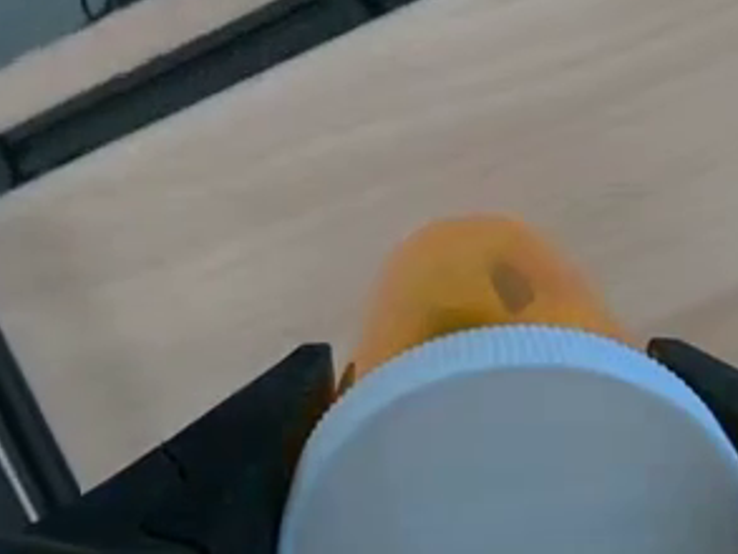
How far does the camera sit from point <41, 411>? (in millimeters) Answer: 210 millimeters.
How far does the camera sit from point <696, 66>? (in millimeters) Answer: 176 millimeters.
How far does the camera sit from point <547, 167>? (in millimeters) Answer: 184 millimeters.
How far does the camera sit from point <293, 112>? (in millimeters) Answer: 188 millimeters.
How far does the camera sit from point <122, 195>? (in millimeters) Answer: 196 millimeters.
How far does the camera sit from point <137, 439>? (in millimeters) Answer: 208 millimeters.
